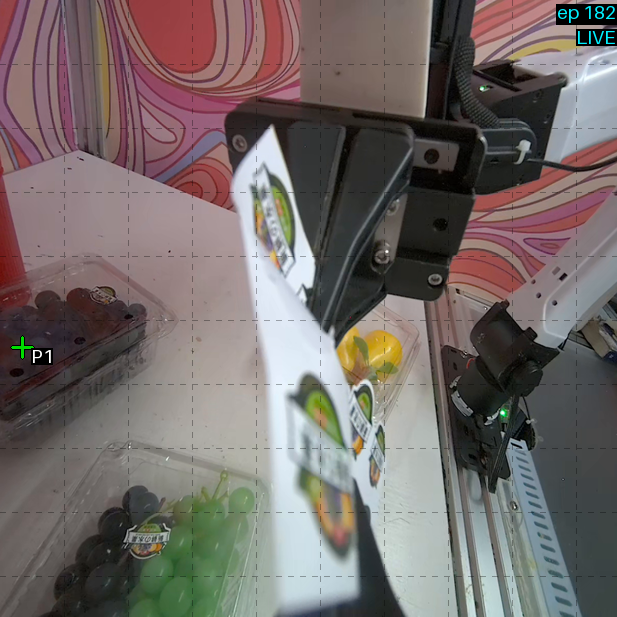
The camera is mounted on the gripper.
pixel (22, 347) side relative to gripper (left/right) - left
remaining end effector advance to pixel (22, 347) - 0.168 m
